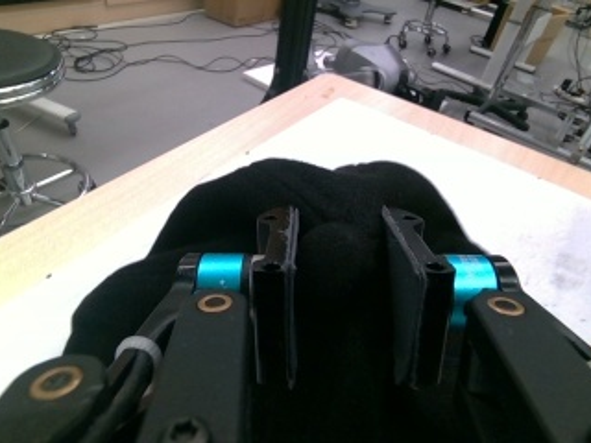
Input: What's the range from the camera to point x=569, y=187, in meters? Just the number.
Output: 0.45
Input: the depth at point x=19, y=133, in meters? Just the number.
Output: 1.34
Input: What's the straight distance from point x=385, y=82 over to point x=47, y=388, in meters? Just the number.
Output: 1.90
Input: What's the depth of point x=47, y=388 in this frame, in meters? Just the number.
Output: 0.05
